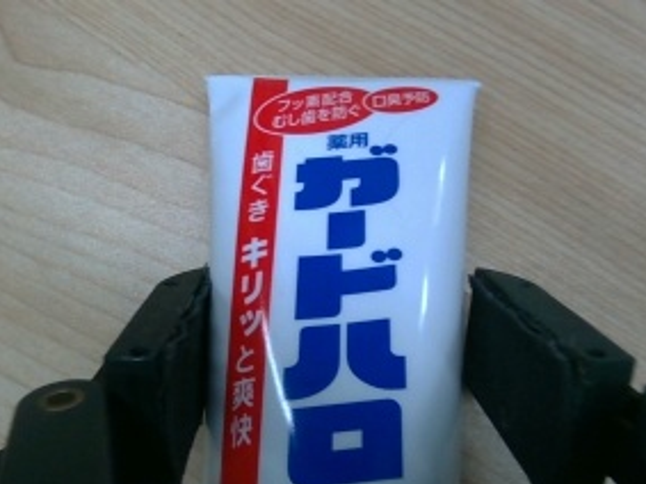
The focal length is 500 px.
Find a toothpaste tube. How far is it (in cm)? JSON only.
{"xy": [341, 154], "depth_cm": 9.6}
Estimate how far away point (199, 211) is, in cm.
11.6
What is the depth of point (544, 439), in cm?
7.0
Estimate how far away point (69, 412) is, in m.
0.061
